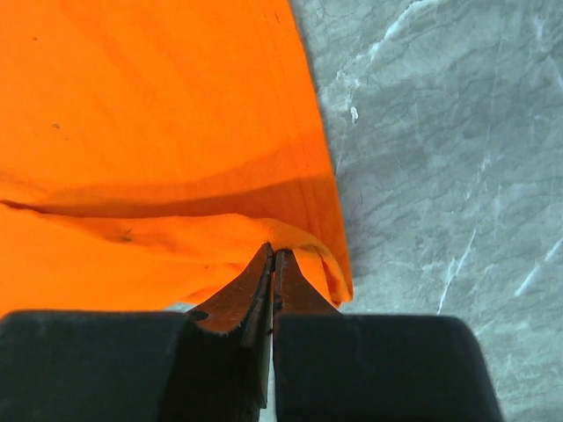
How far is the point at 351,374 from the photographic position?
0.099 feet

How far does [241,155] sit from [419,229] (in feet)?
0.373

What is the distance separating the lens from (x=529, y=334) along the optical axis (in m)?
0.230

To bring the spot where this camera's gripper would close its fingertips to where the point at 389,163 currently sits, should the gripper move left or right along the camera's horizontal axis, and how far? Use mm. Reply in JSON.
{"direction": "right", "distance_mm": 61}

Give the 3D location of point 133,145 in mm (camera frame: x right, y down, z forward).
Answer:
(-90, -37, 201)

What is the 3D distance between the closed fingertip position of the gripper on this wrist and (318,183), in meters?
0.064

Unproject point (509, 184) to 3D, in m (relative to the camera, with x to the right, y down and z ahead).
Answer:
(0.123, -0.014, 0.190)

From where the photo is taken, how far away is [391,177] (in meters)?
0.195

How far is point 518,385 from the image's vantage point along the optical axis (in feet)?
0.819

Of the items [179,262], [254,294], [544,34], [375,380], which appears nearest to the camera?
[375,380]

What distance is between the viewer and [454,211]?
20.0 cm

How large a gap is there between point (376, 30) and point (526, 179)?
11.5 cm

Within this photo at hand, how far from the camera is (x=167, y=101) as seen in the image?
18.8 cm

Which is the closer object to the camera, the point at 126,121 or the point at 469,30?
the point at 469,30

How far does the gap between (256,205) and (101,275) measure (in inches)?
5.02

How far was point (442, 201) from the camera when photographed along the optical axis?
19.8 cm

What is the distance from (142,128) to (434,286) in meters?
0.203

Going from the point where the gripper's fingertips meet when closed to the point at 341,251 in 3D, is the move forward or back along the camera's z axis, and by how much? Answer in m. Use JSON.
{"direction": "forward", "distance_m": 0.062}

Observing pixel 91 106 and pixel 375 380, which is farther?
pixel 91 106

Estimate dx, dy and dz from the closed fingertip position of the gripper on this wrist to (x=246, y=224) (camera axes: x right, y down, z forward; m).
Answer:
(-0.019, -0.009, 0.053)

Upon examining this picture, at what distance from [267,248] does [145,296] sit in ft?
0.498

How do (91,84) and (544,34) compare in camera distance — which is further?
(91,84)

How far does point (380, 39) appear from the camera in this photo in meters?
0.167

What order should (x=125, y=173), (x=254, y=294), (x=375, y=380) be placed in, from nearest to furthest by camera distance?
1. (x=375, y=380)
2. (x=254, y=294)
3. (x=125, y=173)

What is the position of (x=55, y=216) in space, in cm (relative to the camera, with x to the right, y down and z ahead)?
(-15.2, 0.5, 22.4)

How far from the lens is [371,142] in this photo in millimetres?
188
